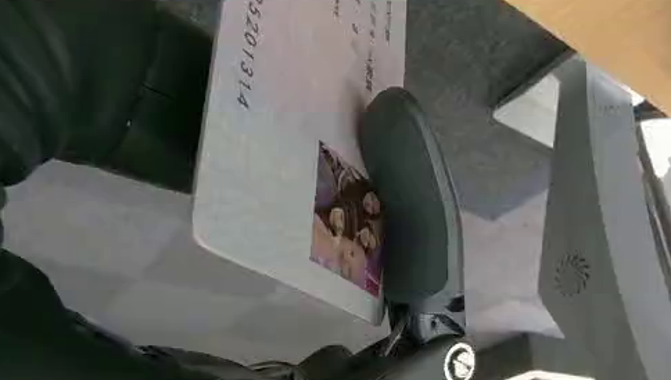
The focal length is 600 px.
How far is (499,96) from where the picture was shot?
5.135 feet

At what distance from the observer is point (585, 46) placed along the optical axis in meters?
0.34

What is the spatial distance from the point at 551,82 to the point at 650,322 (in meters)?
0.65

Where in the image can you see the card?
[298,93]

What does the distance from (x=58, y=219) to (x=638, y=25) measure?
202.0 centimetres

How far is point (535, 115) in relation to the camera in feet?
5.18

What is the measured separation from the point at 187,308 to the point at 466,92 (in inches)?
68.24

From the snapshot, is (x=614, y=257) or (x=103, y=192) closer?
(x=614, y=257)

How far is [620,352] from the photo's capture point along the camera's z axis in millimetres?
1068

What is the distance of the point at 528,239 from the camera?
7.485 feet

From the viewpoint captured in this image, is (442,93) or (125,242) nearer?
(442,93)

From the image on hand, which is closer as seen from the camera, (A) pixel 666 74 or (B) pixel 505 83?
(A) pixel 666 74

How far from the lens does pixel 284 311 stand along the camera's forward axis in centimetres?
286.1

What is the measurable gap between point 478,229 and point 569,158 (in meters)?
0.89

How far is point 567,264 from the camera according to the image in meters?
1.25

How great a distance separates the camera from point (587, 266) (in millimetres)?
1199

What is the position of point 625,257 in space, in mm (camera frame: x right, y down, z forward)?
(608, 138, 1180)

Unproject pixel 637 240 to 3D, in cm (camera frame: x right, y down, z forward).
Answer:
(66.6, 10.9, 124.3)
